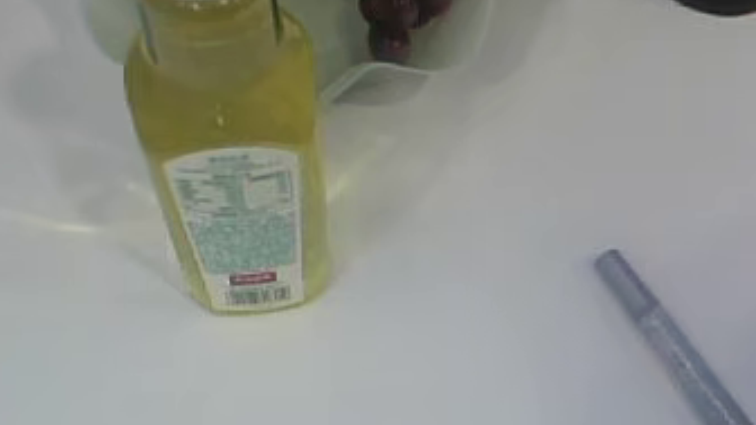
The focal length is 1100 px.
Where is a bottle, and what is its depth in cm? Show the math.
Location: (219, 84)
Edge pixels: (127, 87), (313, 71)
Span in pixels = sqrt((313 - 127)^2 + (87 - 71)^2) = 187 px
Physical span ≈ 5.7 cm
Depth = focal length * physical span / span in pixels = 1100 * 5.7 / 187 = 33.5 cm
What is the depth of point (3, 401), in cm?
43.8
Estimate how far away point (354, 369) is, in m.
0.456
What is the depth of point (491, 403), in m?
0.456
